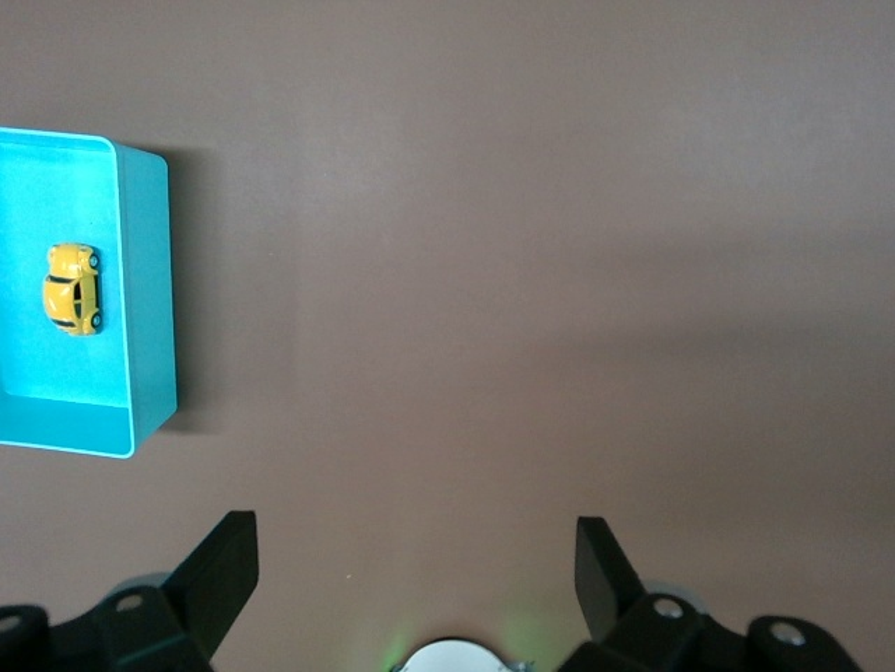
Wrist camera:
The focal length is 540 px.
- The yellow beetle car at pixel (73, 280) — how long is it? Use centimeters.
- 10.2 centimeters
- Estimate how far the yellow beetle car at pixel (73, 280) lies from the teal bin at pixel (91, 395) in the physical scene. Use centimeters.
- 15.2 centimeters
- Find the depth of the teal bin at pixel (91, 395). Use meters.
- 0.662 meters
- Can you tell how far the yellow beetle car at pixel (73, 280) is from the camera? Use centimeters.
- 59.4 centimeters
